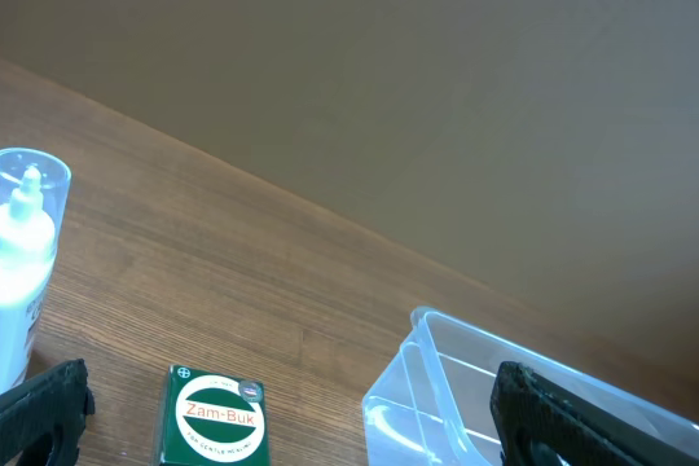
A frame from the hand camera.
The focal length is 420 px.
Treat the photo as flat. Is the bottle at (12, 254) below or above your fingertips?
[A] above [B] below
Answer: A
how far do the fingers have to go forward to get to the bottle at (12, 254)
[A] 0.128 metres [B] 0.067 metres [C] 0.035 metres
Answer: B
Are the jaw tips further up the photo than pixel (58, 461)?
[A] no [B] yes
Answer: B
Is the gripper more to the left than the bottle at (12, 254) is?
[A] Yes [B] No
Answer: B
